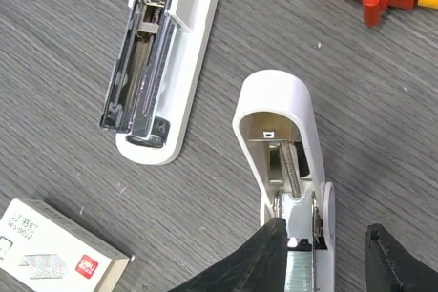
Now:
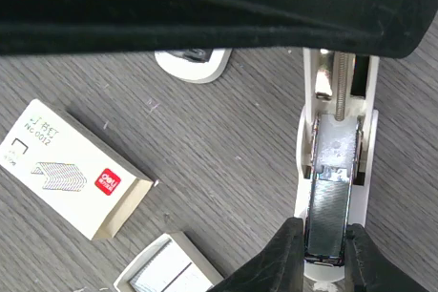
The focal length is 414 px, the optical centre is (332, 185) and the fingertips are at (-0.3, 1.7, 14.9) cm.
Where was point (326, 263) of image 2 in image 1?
out of view
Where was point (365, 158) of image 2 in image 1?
[322, 225]
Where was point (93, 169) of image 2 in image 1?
[72, 256]
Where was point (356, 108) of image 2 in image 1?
[308, 186]
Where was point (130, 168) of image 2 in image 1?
[107, 249]
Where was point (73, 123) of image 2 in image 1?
[51, 215]
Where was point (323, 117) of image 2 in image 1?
[281, 197]
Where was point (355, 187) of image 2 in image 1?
[318, 251]
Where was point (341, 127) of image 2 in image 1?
[298, 204]
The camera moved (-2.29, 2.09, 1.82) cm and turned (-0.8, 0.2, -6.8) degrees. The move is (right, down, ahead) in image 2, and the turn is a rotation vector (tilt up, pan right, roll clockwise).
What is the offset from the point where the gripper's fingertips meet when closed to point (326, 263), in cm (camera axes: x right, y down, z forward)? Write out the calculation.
Same point in image 1: out of view, so can't triangulate
Depth ≈ 14.4 cm
Right of the camera = (x - centre x) * depth / focal length = (326 - 332) * 14.4 / 414 = -0.2 cm
Down from the camera = (y - centre y) * depth / focal length = (263 - 185) * 14.4 / 414 = 2.7 cm
From the fingertips = (right, down, depth) - fingertips = (-0.2, 2.7, 14.4) - (-0.3, 1.7, 14.9) = (0.1, 1.0, -0.5) cm
Would the fingertips close on that exact spot? yes
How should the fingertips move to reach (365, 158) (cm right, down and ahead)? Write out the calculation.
Same point in image 1: (322, 225)
Lens distortion: small
Corrected for the turn = (322, 225) rotated by (0.8, -0.2, 6.8) degrees = (316, 218)
Shift in y = 218 - 158 = 60 px
Pixels from centre = 218 - 185 = 33 px
Depth = (focal length * move down - pixels from centre * move ahead) / shift = (414 * 2.09 - 33 * 1.82) / 60 = (865.26 - 60.06) / 60 = 805.2 / 60 = 13.4 cm
Right of the camera = (x - centre x) * depth / focal length = (365 - 332) * 13.4 / 414 = 1.1 cm
Down from the camera = (y - centre y) * depth / focal length = (158 - 185) * 13.4 / 414 = -0.9 cm
From the fingertips = (right, down, depth) - fingertips = (1.1, -0.9, 13.4) - (-0.3, 1.7, 14.9) = (1.4, -2.6, -1.5) cm
Would the fingertips close on that exact spot? no
